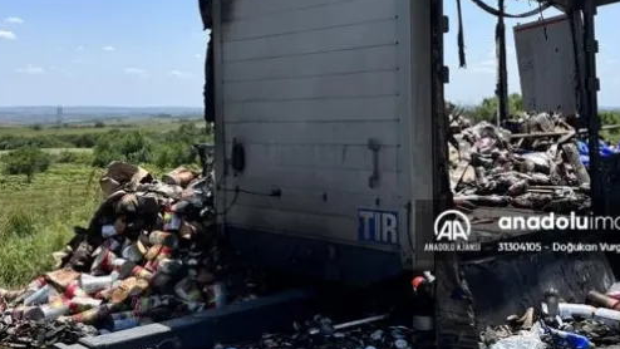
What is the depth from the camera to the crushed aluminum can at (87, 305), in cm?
535.9
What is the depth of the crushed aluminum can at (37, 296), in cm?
562.9
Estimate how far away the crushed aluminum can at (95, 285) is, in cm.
573.4
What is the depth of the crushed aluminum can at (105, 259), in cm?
610.9
